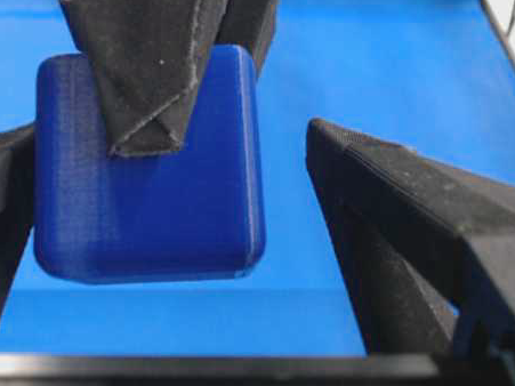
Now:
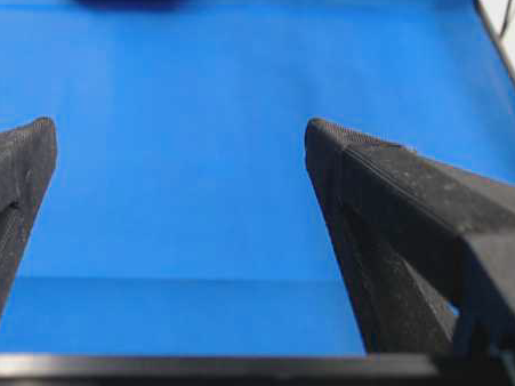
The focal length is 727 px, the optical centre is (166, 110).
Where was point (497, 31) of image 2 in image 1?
[503, 29]
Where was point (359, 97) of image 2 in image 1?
[363, 99]
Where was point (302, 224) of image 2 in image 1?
[306, 229]
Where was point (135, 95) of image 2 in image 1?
hidden
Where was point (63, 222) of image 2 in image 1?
hidden
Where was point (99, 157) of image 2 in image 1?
hidden
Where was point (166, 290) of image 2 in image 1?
[167, 299]
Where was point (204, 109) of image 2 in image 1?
hidden
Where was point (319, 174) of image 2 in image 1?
on the gripper
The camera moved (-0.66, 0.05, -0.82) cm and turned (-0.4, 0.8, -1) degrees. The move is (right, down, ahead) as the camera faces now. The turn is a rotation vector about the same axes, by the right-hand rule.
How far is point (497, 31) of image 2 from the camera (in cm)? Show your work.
Same point in image 1: (503, 29)
Lens distortion: small
Corrected for the turn = (503, 29) rotated by (0.4, -0.8, 1) degrees = (492, 30)
Shift in x = 492 - 497 = -5 px, too small to triangulate
Depth by eye ~ 62.8 cm
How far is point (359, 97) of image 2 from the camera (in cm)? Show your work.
Same point in image 1: (363, 99)
Lens distortion: small
Corrected for the turn = (363, 99) rotated by (0.4, -0.8, 1) degrees = (352, 97)
Shift in x = 352 - 359 = -7 px, too small to triangulate
Depth by eye ~ 56.4 cm
